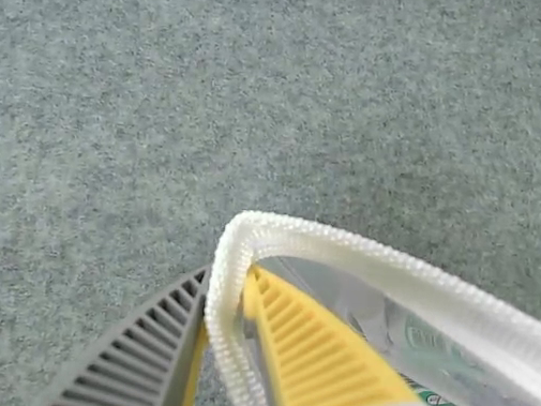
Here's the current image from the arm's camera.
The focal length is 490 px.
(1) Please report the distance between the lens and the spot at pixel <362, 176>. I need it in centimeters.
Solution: Around 28.3 cm.
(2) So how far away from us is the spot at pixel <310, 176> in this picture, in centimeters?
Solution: I'd estimate 27.8 cm.
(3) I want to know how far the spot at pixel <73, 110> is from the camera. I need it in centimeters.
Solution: 26.4 cm.
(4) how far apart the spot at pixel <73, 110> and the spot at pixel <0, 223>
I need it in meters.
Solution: It comes to 0.070 m.
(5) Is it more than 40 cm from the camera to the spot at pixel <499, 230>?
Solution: nope
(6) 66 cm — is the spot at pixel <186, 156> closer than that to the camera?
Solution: yep
